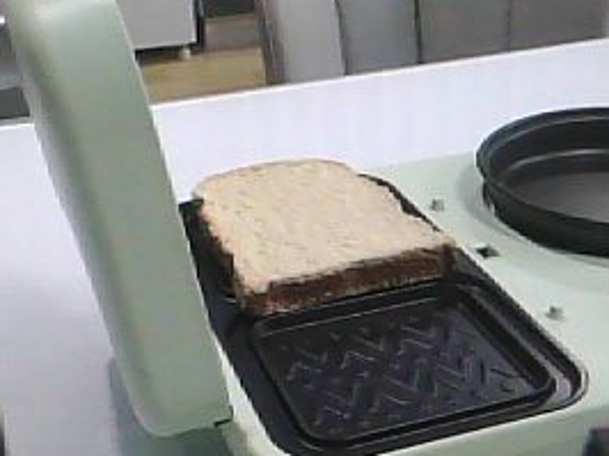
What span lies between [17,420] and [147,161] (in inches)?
10.13

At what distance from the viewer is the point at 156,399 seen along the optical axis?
14.95 inches

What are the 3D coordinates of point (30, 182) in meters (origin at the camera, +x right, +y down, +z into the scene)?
(-0.198, -0.033, 0.812)

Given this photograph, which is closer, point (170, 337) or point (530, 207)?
point (170, 337)

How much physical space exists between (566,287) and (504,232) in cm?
6.1

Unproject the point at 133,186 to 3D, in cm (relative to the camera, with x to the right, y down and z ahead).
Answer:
(-5.2, -1.3, 34.3)

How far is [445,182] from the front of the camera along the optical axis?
645 millimetres

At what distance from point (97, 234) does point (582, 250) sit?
289 mm

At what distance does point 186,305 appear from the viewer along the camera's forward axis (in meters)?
0.366

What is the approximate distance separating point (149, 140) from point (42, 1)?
0.178 feet

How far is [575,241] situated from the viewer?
556mm

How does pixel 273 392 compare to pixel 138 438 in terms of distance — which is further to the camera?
pixel 138 438

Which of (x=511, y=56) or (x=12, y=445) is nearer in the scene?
(x=12, y=445)

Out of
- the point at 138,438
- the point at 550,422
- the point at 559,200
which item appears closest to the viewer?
the point at 550,422

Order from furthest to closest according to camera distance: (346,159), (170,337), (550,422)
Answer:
(346,159) > (550,422) > (170,337)

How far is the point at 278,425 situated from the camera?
44.5cm

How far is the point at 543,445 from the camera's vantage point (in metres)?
0.445

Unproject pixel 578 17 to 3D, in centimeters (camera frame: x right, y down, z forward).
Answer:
(34.6, -26.7, 142.9)

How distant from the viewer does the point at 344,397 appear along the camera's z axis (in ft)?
1.524

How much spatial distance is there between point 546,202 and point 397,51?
2.942 ft

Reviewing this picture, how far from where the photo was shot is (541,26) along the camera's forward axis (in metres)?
1.455

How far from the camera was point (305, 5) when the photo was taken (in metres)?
1.373

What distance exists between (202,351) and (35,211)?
0.423 metres
